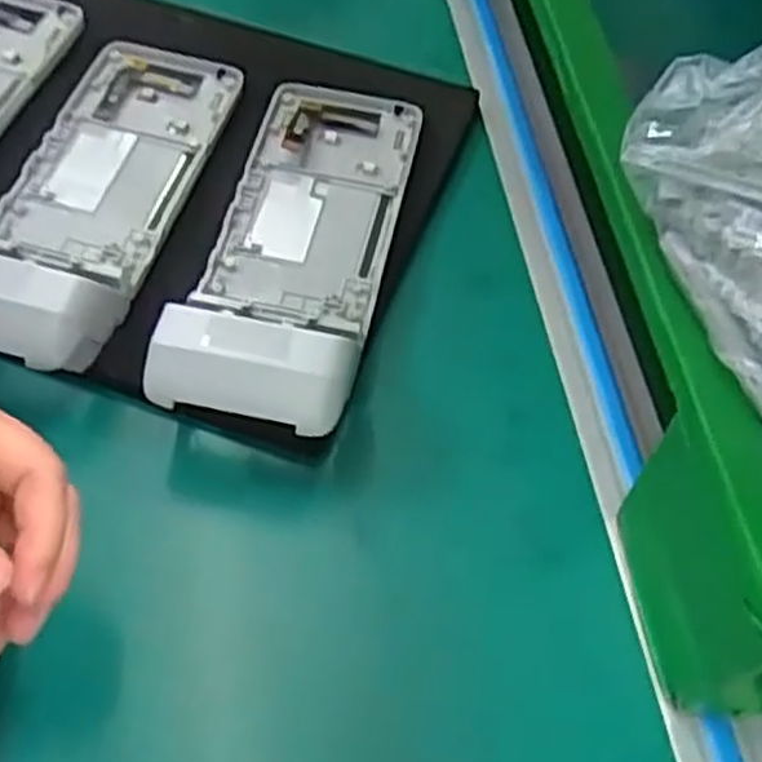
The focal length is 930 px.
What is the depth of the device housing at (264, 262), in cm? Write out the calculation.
Opposite edges: (324, 88), (238, 418)
Real span ≈ 15.4 cm
Apparent span = √((324 - 238)² + (418 - 88)²) = 341 px
Depth = focal length × real span / apparent span = 930 × 15.4 / 341 = 42.0 cm
